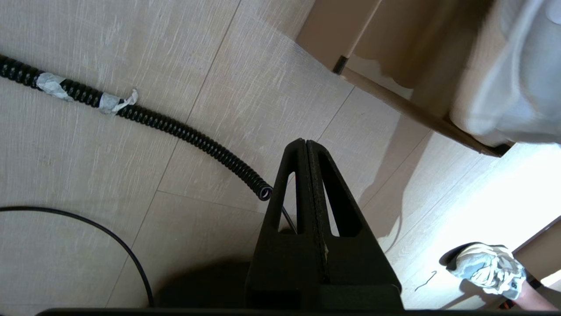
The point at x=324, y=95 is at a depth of 41.6 cm.
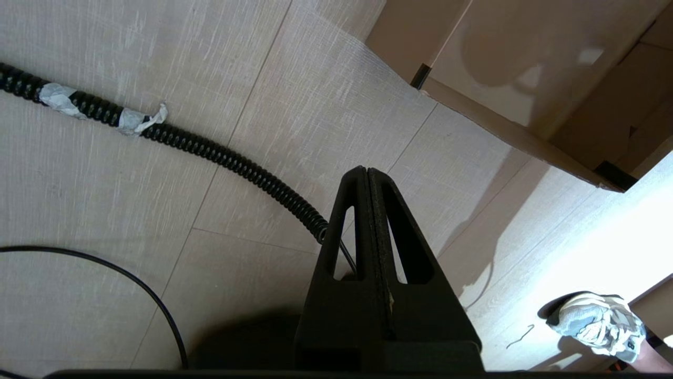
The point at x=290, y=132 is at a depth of 38.0 cm.
